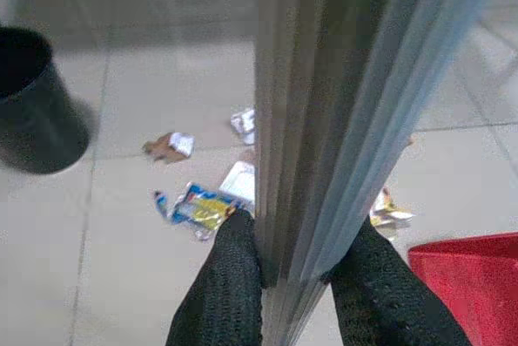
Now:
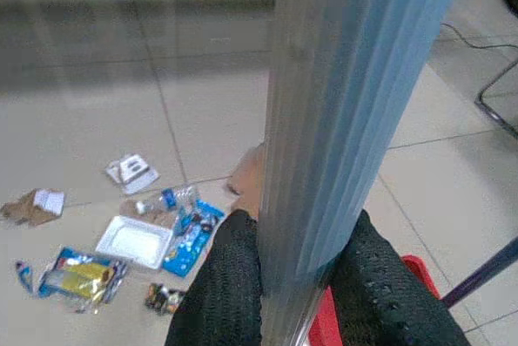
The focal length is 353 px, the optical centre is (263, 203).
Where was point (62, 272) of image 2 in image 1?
[191, 204]
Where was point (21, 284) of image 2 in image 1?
[158, 210]
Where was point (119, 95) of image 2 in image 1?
[243, 52]
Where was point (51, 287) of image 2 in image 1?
[182, 215]
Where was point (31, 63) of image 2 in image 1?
[168, 20]
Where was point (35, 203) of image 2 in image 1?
[170, 144]
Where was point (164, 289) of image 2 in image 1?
hidden
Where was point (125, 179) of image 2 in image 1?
[246, 129]
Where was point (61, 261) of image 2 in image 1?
[190, 195]
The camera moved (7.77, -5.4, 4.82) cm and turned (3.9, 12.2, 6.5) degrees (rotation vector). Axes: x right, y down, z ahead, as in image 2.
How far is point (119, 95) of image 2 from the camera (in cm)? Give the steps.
Match in image 1: (243, 52)
Lens distortion: small
Corrected for the turn = (243, 52) rotated by (-3.9, -12.2, -6.5) degrees = (151, 82)
Shift in x = 151 - 119 = 32 px
Pixels from centre = 151 - 263 = -112 px
Depth = (focal length * move right - pixels from centre * move ahead) / shift = (353 * 7.77 - (-112) * 4.82) / 32 = (2742.81 - (-539.84)) / 32 = 3282.65 / 32 = 102.6 cm
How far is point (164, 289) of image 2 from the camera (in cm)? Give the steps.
Match in image 1: hidden, so can't triangulate
Depth by eye: about 70.8 cm
